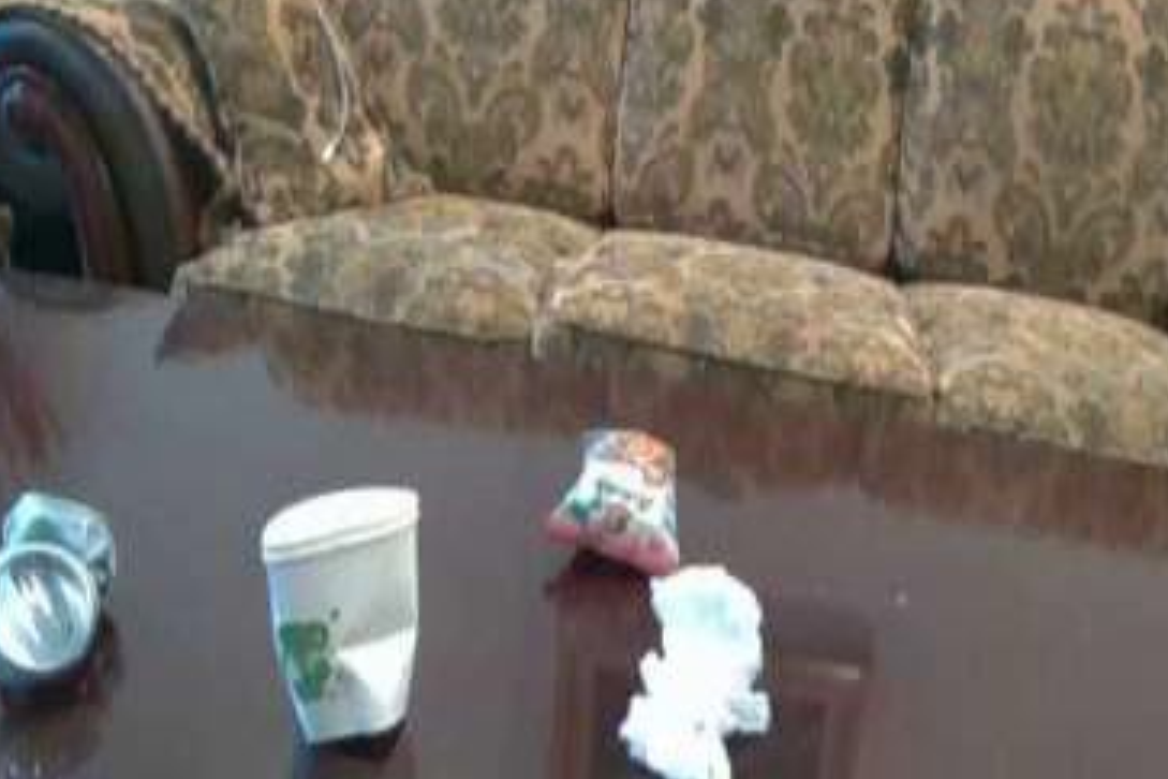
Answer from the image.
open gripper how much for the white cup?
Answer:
Somewhere near 2.6 inches.
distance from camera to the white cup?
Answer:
Roughly 18.7 inches.
